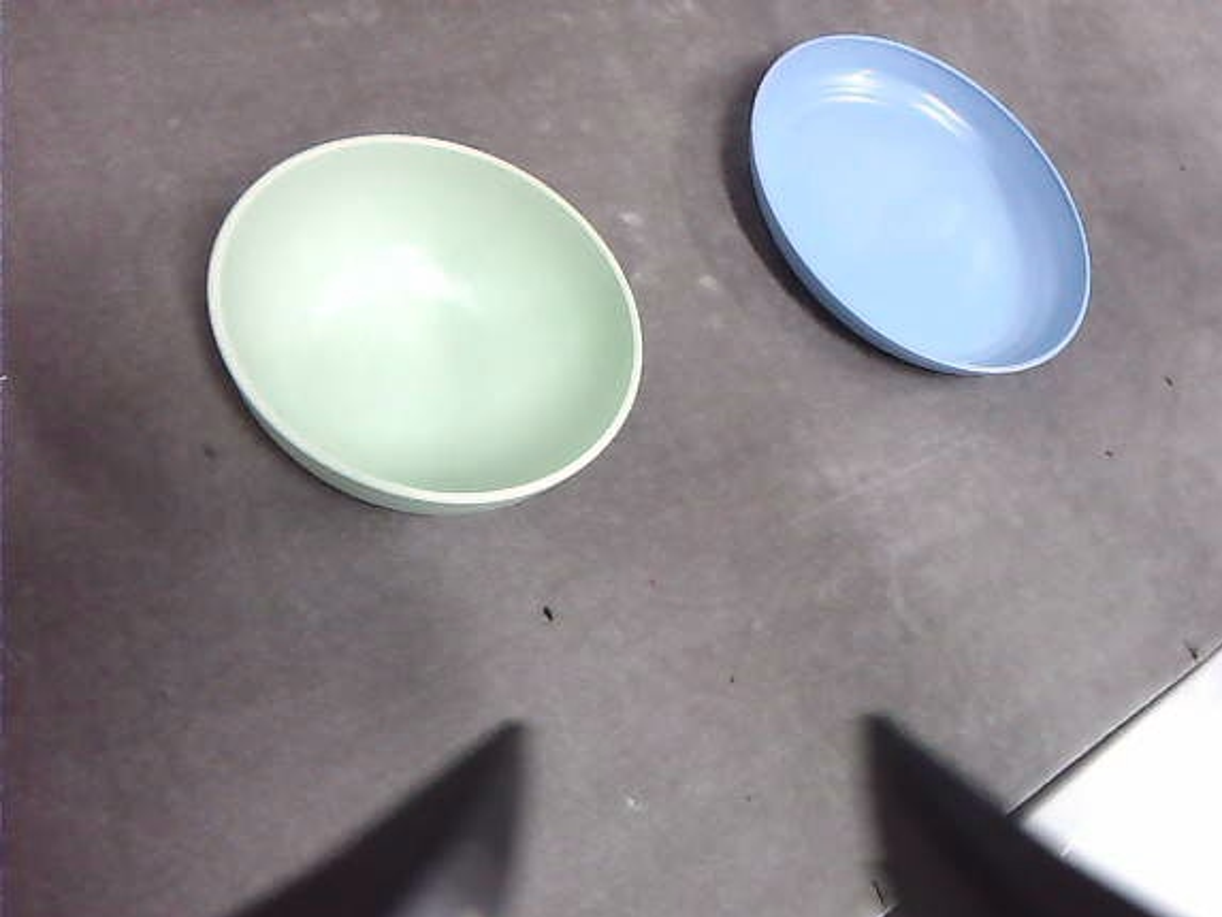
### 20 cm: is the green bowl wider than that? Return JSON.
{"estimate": false}

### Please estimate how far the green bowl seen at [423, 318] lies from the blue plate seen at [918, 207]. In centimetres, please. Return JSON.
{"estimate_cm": 27.7}

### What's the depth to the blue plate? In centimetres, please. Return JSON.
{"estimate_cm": 50.9}

